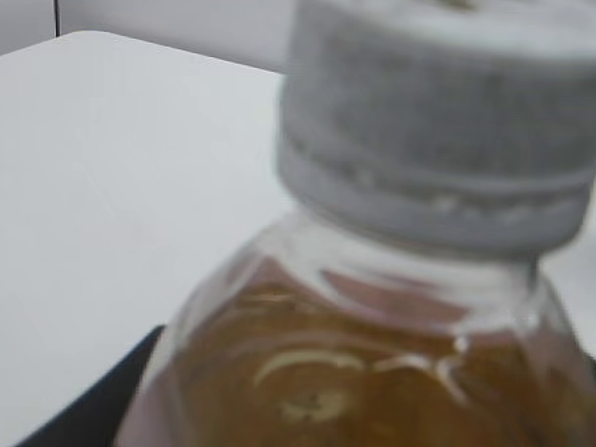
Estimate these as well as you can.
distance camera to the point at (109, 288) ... 349 millimetres
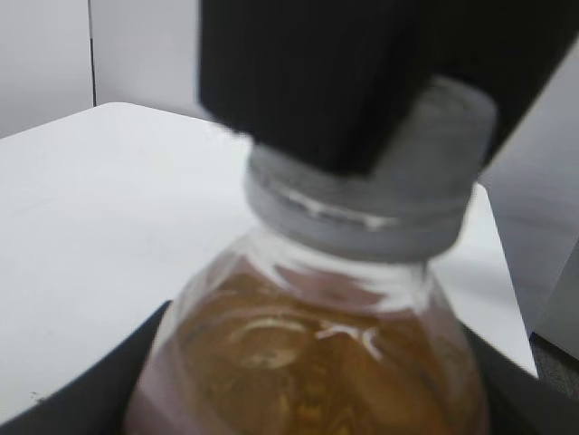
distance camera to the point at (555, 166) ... 557 millimetres
